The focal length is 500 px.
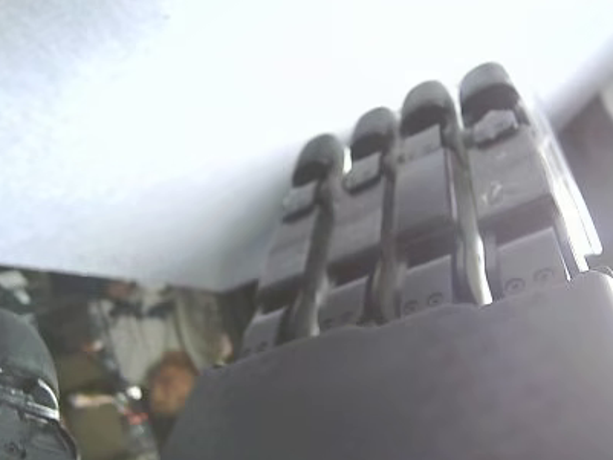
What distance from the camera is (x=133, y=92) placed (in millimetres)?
269

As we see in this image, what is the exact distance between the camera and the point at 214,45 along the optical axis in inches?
10.15

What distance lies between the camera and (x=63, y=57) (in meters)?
0.226

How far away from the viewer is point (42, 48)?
0.711 ft

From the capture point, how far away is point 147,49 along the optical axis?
242mm

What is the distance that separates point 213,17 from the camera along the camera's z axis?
23.8cm

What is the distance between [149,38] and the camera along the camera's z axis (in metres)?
0.235

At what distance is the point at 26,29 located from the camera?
0.671 feet

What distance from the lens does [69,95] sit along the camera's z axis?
0.253 meters
